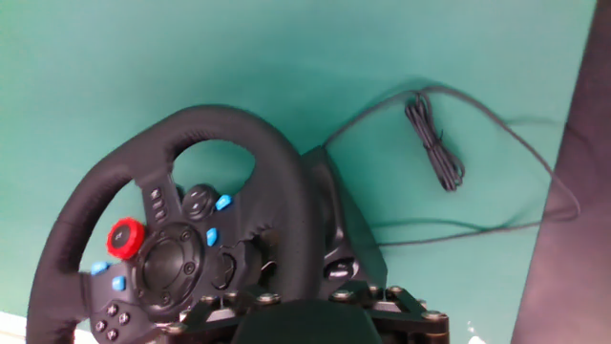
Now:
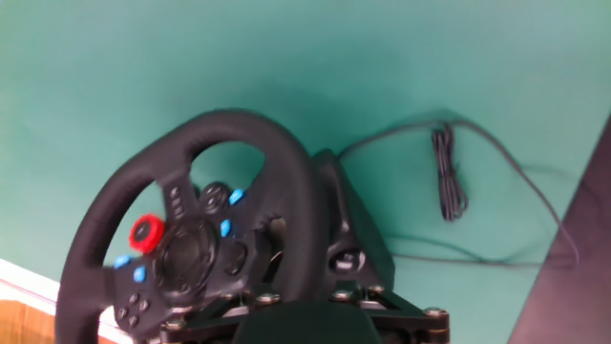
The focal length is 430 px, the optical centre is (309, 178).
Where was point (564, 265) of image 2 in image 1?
[566, 217]
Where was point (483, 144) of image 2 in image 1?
[462, 107]
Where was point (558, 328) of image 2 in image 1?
[571, 281]
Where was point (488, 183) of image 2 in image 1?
[474, 147]
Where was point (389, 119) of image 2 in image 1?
[362, 99]
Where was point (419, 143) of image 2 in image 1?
[397, 118]
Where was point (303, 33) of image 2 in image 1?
[258, 26]
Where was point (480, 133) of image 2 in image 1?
[457, 96]
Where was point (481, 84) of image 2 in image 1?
[449, 46]
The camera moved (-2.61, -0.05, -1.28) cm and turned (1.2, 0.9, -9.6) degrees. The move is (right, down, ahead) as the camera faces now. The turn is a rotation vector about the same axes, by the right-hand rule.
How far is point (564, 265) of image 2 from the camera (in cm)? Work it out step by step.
Same point in image 1: (566, 217)
Lens distortion: small
With the camera's turn undone = (566, 217) rotated by (-1.2, -0.9, 9.6) degrees = (547, 267)
Parallax in x = 547 - 564 = -17 px
Pixels from centre = 547 - 309 = 238 px
Depth = (focal length * move right - pixels from centre * move ahead) / parallax = (430 * (-2.61) - 238 * (-1.28)) / (-17) = (-1122.3 - (-304.64)) / (-17) = -817.66 / (-17) = 48.1 cm
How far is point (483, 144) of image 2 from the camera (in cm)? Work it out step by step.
Same point in image 1: (462, 107)
Lens distortion: small
With the camera's turn undone = (462, 107) rotated by (-1.2, -0.9, 9.6) degrees = (463, 142)
Parallax in x = 463 - 483 = -20 px
Pixels from centre = 463 - 309 = 154 px
Depth = (focal length * move right - pixels from centre * move ahead) / parallax = (430 * (-2.61) - 154 * (-1.28)) / (-20) = (-1122.3 - (-197.12)) / (-20) = -925.18 / (-20) = 46.3 cm
